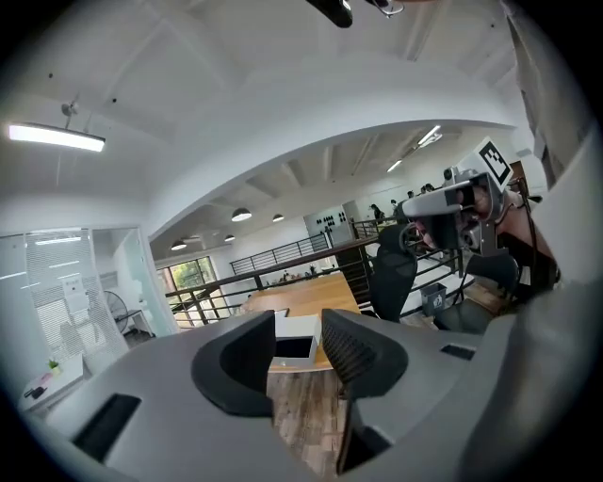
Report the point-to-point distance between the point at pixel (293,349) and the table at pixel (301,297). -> Approx. 0.58 meters
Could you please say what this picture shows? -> It shows a fisheye view of a bright, loft-like workspace, with dark gripper fingers in the foreground, a wooden table beyond them and a metal railing behind it.
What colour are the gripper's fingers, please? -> Black or dark grey.
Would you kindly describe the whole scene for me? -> This is a wide fisheye view of an indoor workspace with white walls and a white beamed ceiling. Two dark gripper fingers stick up in the foreground, with a wooden table, an office chair and a railing beyond them. On the right is a device with a black-and-white square marker, and on the left is a glass-walled room with blinds.
